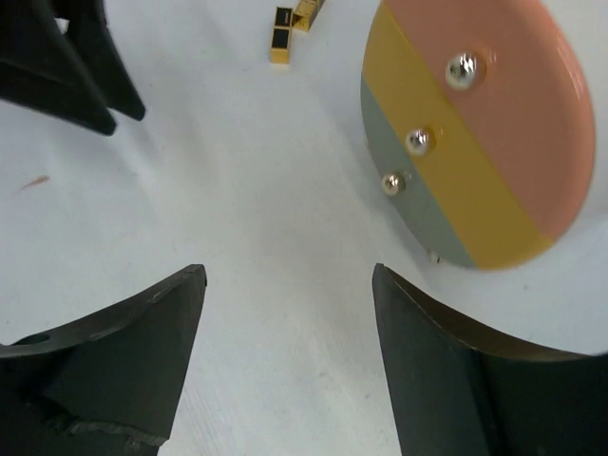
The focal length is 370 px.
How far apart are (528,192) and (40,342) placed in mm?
246

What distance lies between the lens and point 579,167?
194 mm

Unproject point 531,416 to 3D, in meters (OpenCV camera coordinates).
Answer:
(0.033, 0.026, 0.053)

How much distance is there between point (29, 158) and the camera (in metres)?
0.422

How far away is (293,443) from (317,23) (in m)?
0.501

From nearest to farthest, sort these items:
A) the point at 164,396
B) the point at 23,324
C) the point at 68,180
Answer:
the point at 164,396
the point at 23,324
the point at 68,180

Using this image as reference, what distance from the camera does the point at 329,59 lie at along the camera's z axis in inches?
18.81

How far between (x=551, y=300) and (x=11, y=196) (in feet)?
1.943

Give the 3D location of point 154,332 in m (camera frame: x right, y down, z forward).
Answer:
(-0.041, 0.027, 0.101)

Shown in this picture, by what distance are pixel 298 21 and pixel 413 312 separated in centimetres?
49.3

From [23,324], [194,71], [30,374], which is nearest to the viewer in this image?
[30,374]

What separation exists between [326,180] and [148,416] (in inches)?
13.67

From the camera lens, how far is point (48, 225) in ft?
1.300

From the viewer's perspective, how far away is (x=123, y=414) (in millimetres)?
85

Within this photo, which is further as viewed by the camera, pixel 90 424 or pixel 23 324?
pixel 23 324

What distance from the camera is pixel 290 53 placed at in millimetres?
479

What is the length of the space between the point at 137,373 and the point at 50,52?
23.7 cm

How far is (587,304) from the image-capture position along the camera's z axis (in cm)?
38.4

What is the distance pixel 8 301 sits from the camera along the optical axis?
1.212ft

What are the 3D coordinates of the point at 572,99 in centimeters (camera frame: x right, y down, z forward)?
(13.2, -6.6, 18.1)

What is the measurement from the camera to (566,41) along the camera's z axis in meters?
0.177

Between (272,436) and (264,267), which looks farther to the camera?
(264,267)

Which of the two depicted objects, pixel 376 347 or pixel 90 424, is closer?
pixel 90 424
